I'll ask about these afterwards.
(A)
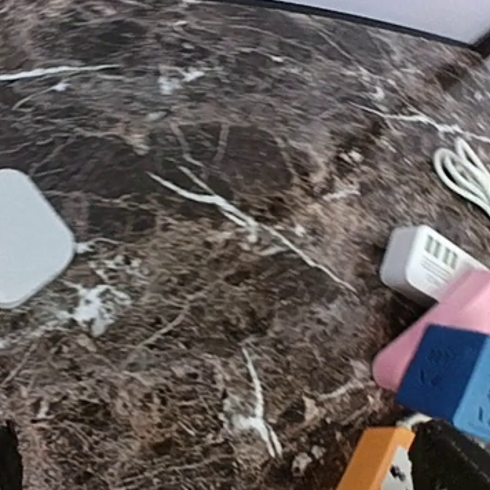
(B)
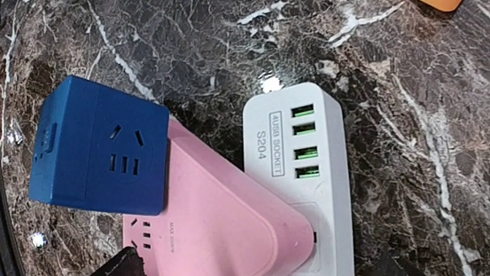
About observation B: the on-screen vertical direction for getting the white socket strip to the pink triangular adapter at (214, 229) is down
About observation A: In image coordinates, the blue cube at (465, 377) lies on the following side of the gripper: right.
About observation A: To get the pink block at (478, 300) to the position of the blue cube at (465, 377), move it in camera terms 5.1 cm left, 2.9 cm down and 7.5 cm back.
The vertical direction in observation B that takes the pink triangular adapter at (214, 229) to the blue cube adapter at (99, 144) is up.
